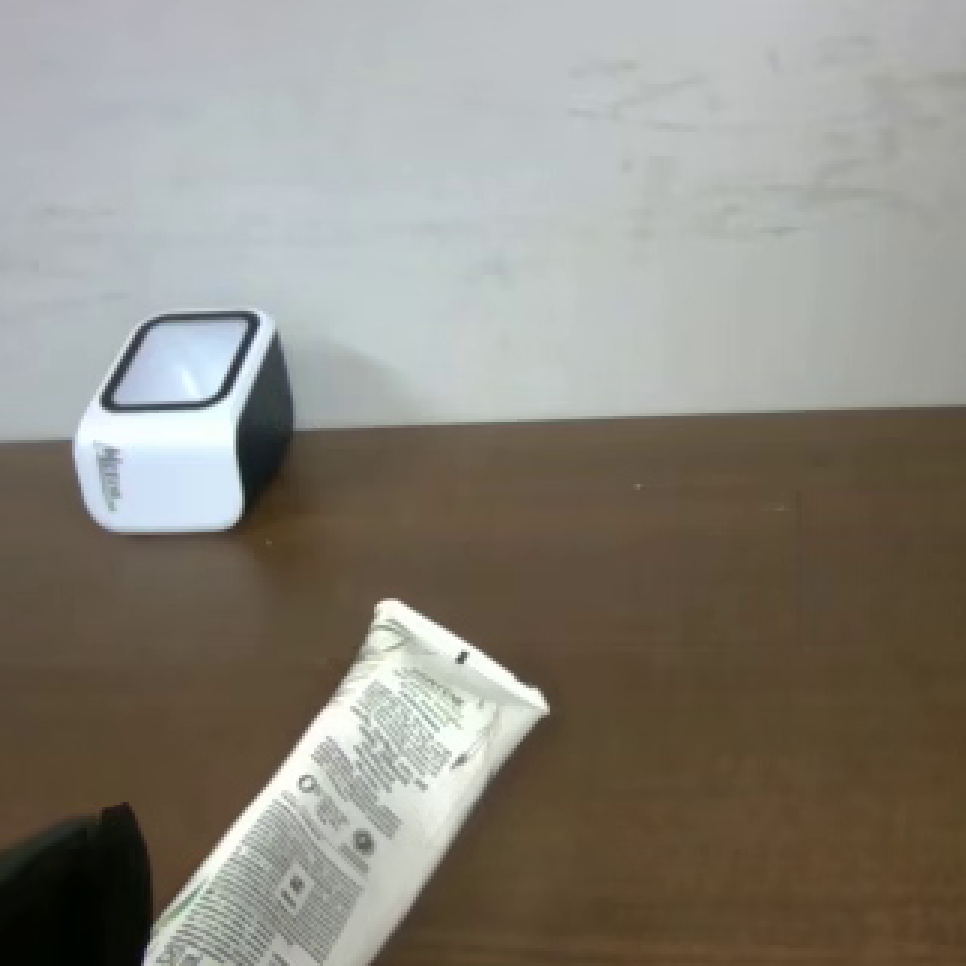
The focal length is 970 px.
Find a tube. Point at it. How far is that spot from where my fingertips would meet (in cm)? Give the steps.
Where the fingertips would meet: pixel (602, 879), depth ≈ 9.5 cm
Tube: pixel (291, 904), depth ≈ 25.8 cm
Ahead = object depth - fingertip depth = 25.8 - 9.5 = 16.3 cm
Right of the fingertips ≈ -8.3 cm
Down from the fingertips ≈ 6.7 cm
Distance = sqrt(ahead^2 + right^2 + down^2) = sqrt(16.3^2 + (-8.3)^2 + 6.7^2) = 19.5 cm
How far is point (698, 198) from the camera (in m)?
0.57
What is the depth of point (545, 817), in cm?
33.2
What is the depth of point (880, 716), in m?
0.37
